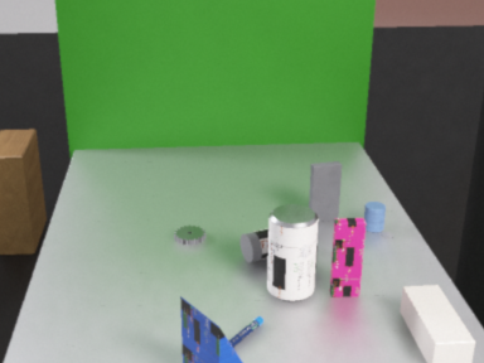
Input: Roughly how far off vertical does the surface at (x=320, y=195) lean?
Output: 0°
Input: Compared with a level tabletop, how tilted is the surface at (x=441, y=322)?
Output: 0°
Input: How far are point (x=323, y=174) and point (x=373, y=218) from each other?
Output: 10.9cm
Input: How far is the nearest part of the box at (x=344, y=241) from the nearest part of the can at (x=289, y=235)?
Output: 2.2cm
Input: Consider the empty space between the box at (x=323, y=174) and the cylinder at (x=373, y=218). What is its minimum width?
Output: 4.5cm
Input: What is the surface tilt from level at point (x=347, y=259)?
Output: 90°
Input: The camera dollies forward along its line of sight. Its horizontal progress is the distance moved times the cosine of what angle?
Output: 24°
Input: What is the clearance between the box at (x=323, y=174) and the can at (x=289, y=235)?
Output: 17.7cm
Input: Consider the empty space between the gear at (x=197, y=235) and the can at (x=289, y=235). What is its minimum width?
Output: 15.6cm
